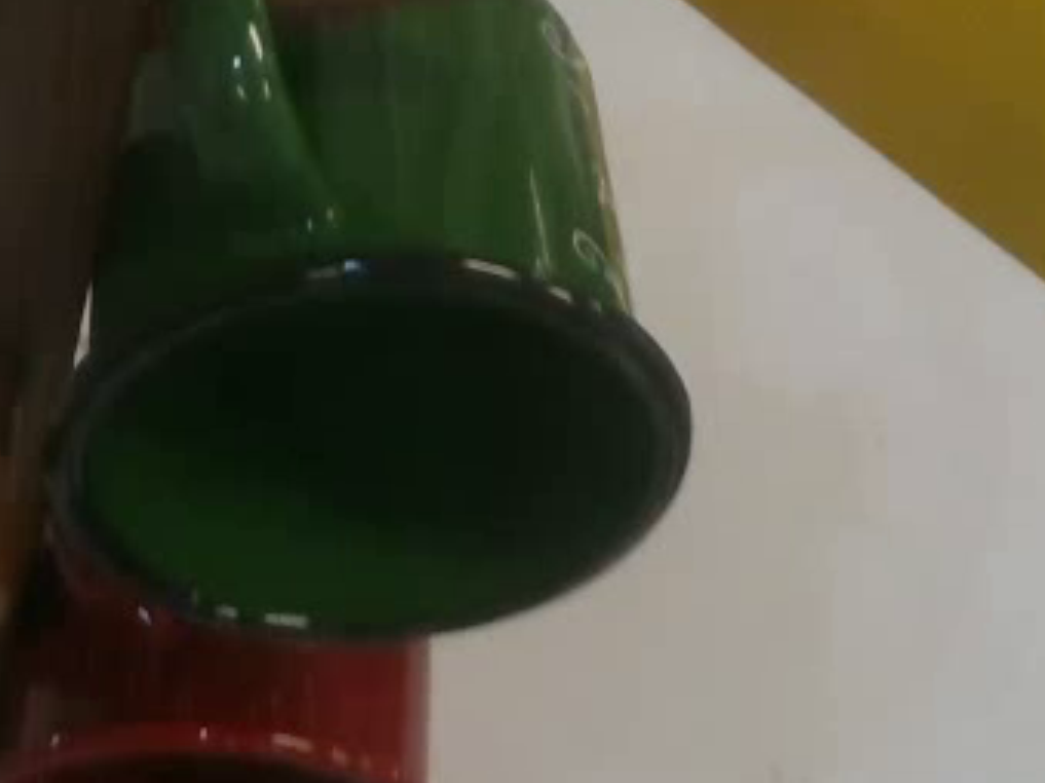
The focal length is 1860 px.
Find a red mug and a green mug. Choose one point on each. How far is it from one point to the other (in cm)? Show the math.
Red mug: pixel (291, 722), depth ≈ 33.8 cm
Green mug: pixel (371, 408), depth ≈ 30.8 cm
Gap across the image ≈ 5.8 cm
Depth gap = 33.8 - 30.8 = 3.0 cm
Distance = √(gap across the image² + depth gap²) = √(5.8² + 3.0²) = 6.5 cm
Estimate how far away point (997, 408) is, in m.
0.600
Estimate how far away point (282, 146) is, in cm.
23.0
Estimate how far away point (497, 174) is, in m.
0.244
